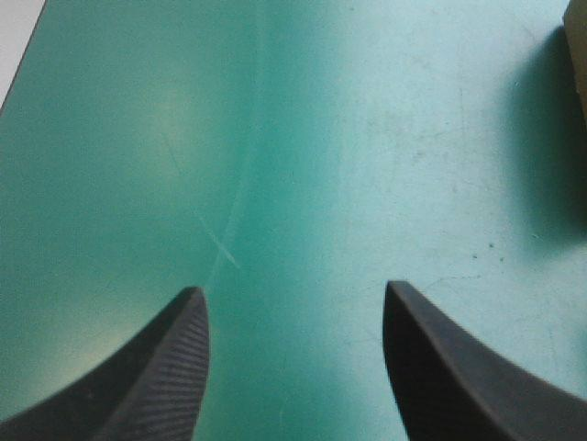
**Question:** gripper pushed 500 mm where it points... still short of the brown board at (578,56)?
**Answer:** No.

**Question:** What's the image-vertical offset of the brown board at (578,56) from the gripper's line in the wrist camera? Use millimetres.
**Answer:** up 50

**Question:** can u tell if the brown board at (578,56) is left or right of gripper
**Answer:** right

